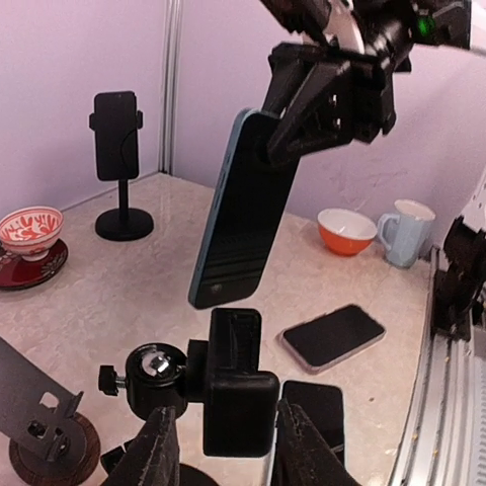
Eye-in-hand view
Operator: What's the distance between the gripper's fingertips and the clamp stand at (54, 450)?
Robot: 212 millimeters
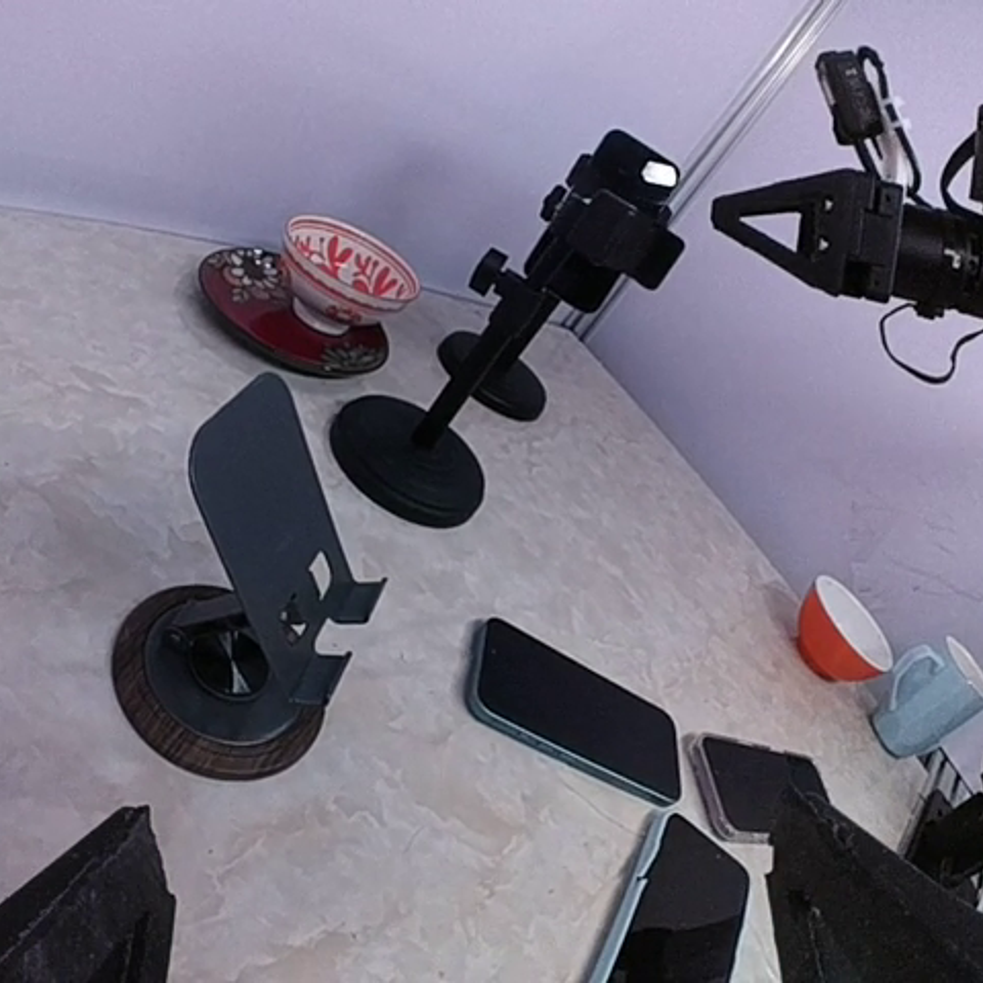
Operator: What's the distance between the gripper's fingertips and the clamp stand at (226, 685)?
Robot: 203 millimeters
